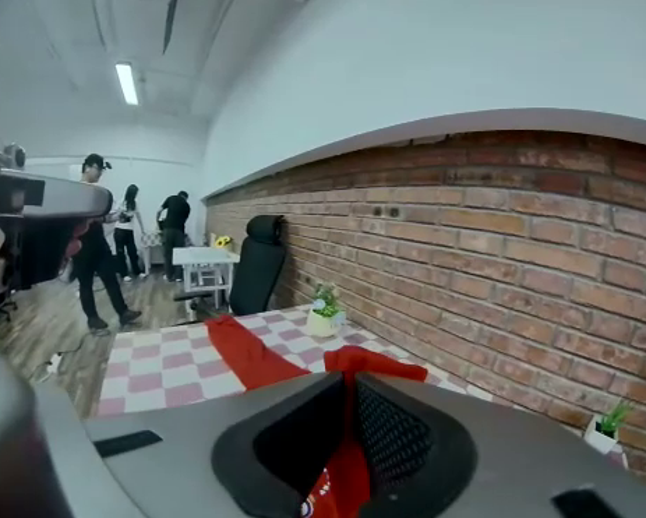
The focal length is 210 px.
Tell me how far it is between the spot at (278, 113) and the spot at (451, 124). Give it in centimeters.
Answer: 99.4
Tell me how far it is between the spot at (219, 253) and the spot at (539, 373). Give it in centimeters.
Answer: 223.4
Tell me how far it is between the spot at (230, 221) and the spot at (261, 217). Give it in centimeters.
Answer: 123.4
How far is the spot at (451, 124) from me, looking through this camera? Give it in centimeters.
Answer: 41.0
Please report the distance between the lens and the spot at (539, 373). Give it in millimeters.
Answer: 305
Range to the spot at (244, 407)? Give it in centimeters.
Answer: 7.0
